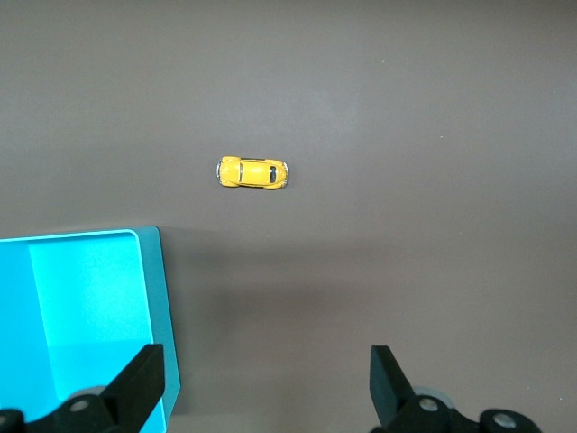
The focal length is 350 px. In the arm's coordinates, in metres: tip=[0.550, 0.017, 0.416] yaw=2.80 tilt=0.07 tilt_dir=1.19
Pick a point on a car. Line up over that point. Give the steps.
Car: pixel (235, 170)
Where the gripper would land: (286, 217)
Gap right in the picture ≈ -0.076 m
Gap up in the picture ≈ 0.079 m
Picture right, in the arm's axes = (cos(yaw), sin(yaw)) = (cos(2.80), sin(2.80)) = (-0.942, 0.335)
Picture up, in the arm's axes = (-sin(yaw), cos(yaw)) = (-0.335, -0.942)
Move = gap right · picture right + gap up · picture up = -0.076 · (-0.942, 0.335) + 0.079 · (-0.335, -0.942) = (0.045, -0.100) m
Target = tip + move = (0.550, 0.017) + (0.045, -0.100) = (0.595, -0.083) m
Length of the move = √(0.045² + (-0.100)²) = 0.110 m
Lined up before moving (within 0.02 m)? 0.110 ≥ 0.02, so no
